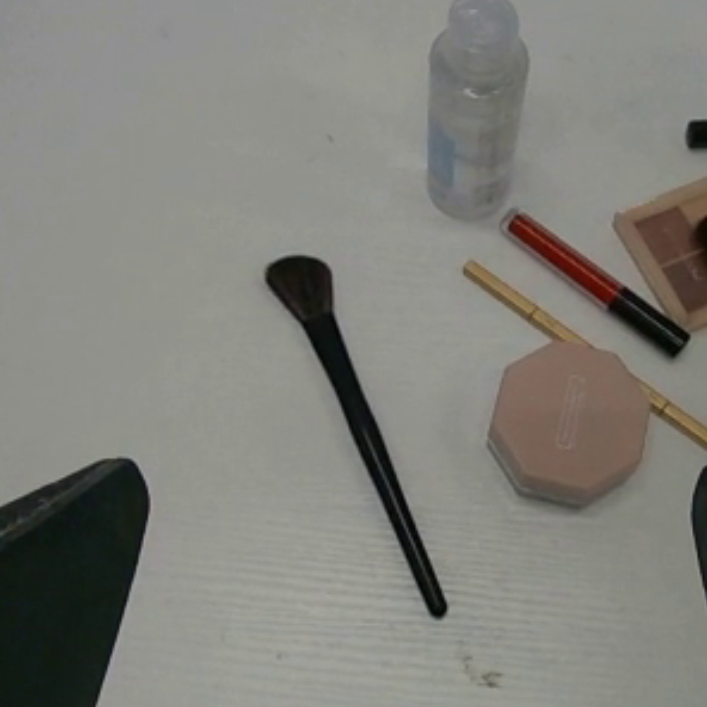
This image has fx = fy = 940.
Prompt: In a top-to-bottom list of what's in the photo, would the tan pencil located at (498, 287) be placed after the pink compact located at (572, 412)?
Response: no

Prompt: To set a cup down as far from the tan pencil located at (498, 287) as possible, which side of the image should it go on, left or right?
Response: left

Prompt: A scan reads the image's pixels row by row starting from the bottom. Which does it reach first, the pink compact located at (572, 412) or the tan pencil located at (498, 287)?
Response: the pink compact

